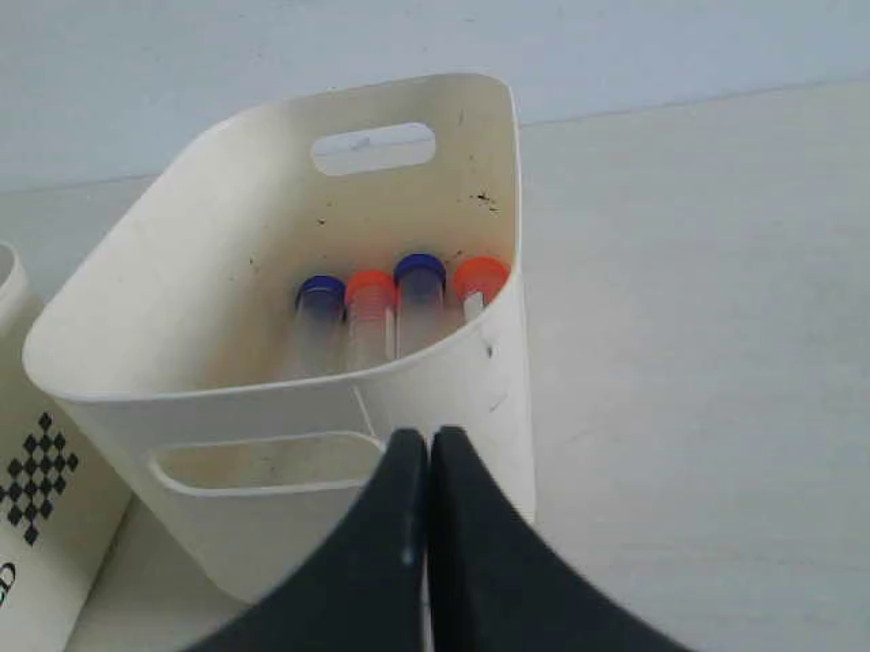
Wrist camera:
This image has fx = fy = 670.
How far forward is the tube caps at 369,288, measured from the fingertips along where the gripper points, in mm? Estimated 306 mm.
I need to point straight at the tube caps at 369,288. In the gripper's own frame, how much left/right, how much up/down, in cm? Move the gripper 3.7 cm to the left and 7.3 cm down.
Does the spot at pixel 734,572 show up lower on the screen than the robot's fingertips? Yes.
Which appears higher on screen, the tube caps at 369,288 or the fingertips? In the photo, the tube caps at 369,288 appears higher than the fingertips.
